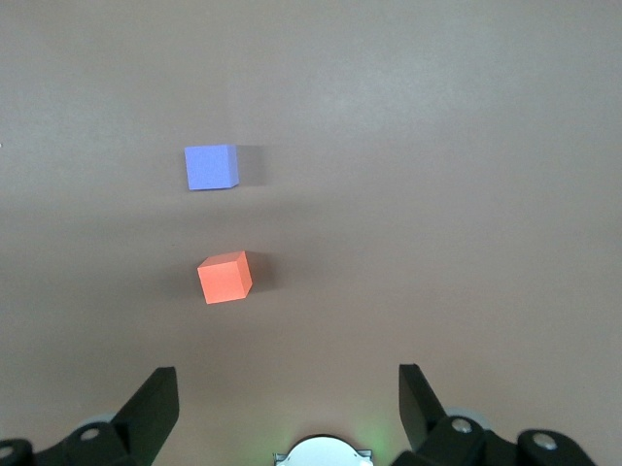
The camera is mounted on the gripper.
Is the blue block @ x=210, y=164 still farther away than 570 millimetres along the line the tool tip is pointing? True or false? false
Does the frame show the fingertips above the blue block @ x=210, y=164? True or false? false
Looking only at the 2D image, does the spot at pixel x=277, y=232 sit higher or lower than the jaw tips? higher
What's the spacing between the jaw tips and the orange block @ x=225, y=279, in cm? ~43.9 centimetres
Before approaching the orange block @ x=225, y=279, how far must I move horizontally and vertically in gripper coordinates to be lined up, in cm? left: 12.1 centimetres, then down: 5.8 centimetres
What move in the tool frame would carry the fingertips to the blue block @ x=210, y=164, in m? left: 0.133 metres, then up: 0.116 metres, then forward: 0.392 metres
